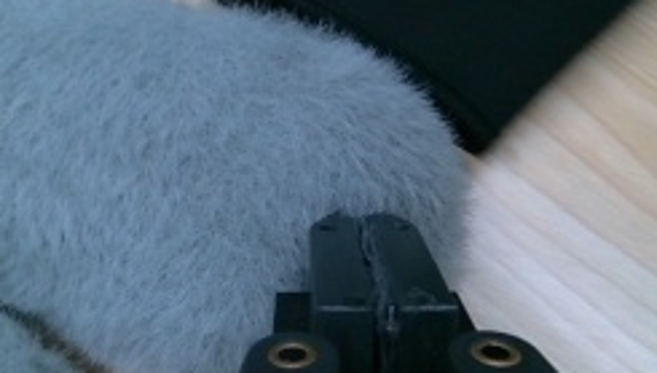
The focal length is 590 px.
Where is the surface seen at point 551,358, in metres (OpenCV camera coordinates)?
(0.046, 0.036, 0.120)

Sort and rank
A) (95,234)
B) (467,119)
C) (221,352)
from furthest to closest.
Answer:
(467,119) → (95,234) → (221,352)

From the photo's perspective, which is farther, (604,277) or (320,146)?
(604,277)

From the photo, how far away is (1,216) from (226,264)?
0.053 m

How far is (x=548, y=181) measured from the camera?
0.450ft

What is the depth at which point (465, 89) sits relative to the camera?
0.134 metres

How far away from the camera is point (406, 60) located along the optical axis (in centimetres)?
13.6

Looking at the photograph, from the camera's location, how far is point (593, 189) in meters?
0.136

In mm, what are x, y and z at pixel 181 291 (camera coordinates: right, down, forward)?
(-25, 18, 98)

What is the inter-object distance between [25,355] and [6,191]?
0.036 meters

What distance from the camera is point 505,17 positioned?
0.462 ft

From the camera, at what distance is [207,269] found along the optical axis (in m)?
0.096

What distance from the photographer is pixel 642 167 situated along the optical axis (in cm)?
13.9

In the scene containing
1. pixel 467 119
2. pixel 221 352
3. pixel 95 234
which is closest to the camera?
pixel 221 352

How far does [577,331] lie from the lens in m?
0.122

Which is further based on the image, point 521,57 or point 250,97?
point 521,57

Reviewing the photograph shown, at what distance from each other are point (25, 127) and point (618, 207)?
129 mm

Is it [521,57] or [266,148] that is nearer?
[266,148]

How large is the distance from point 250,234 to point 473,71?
0.071 meters

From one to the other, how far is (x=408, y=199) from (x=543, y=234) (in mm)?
48

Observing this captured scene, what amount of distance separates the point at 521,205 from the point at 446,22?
1.81 inches

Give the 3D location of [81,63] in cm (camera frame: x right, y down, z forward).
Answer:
(-5.1, -2.5, 12.0)

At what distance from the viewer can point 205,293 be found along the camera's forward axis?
93 millimetres
